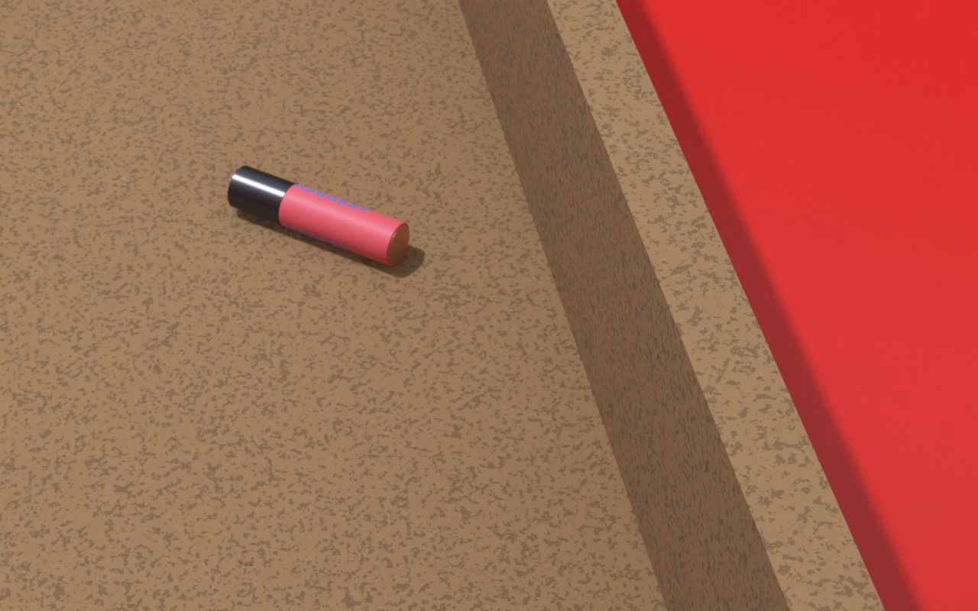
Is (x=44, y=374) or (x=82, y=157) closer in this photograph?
(x=44, y=374)

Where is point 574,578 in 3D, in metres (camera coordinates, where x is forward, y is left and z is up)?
(0.364, -0.017, -0.054)

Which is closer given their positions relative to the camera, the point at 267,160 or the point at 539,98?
the point at 539,98

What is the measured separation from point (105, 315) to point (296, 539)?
0.08 metres

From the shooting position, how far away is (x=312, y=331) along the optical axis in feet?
1.35

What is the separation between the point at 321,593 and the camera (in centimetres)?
36.2

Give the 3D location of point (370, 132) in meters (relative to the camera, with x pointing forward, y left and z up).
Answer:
(0.458, 0.029, 0.043)

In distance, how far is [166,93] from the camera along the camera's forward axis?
1.543ft

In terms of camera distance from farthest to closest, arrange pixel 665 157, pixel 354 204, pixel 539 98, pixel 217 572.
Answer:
pixel 354 204 > pixel 539 98 > pixel 217 572 > pixel 665 157

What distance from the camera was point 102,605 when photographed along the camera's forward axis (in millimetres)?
361

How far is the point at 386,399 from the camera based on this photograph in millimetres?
397

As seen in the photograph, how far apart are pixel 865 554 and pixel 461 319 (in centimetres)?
10.4

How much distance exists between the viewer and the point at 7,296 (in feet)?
1.38

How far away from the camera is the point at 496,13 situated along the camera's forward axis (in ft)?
1.44

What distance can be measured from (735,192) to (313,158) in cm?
10.3

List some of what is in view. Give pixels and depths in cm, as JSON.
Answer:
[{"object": "battery", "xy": [318, 215], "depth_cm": 42.4}]

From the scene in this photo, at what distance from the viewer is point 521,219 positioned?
1.429ft

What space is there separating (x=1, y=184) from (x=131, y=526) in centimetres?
11.4
